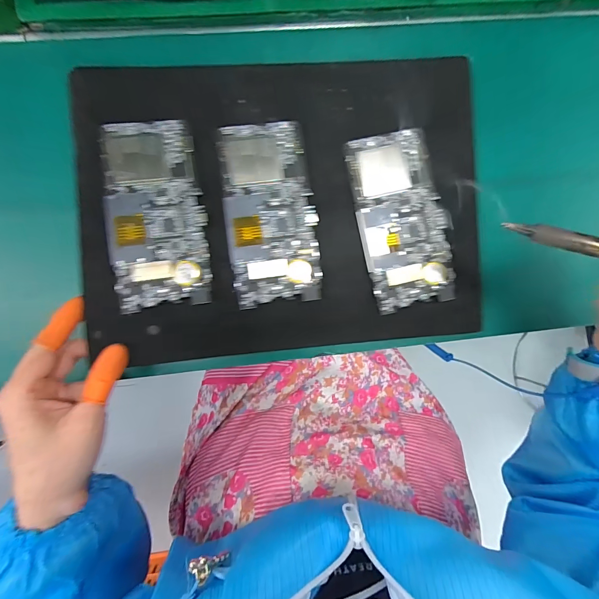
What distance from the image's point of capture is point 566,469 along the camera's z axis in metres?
0.306

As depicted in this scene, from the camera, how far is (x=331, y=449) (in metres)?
0.352

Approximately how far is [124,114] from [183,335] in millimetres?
186

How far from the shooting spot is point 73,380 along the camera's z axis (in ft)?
0.867

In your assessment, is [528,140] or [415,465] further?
[528,140]

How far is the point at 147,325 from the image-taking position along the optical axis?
27.0cm

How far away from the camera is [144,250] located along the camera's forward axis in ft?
0.869

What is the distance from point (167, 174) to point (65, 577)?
0.306 metres

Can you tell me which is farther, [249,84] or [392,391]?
[392,391]

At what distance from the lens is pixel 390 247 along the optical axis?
29.5 centimetres

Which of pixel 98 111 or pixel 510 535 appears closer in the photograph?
pixel 98 111

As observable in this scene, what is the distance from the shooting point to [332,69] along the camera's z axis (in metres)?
0.288

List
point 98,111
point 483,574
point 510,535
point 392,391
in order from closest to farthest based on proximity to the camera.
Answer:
1. point 483,574
2. point 98,111
3. point 510,535
4. point 392,391

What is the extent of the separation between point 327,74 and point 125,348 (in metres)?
0.290

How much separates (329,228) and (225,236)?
90 millimetres

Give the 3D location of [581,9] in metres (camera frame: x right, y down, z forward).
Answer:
(0.264, -0.272, 0.306)

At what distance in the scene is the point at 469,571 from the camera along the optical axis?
8.37 inches

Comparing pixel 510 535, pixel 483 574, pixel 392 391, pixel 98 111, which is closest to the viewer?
pixel 483 574

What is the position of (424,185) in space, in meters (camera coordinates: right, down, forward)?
(0.112, -0.102, 0.294)

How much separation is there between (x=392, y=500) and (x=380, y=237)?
25.4 cm

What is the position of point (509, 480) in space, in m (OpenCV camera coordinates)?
(0.231, 0.198, 0.360)

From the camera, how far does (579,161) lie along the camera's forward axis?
0.419 metres

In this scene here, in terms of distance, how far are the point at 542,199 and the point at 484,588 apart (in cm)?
46.1
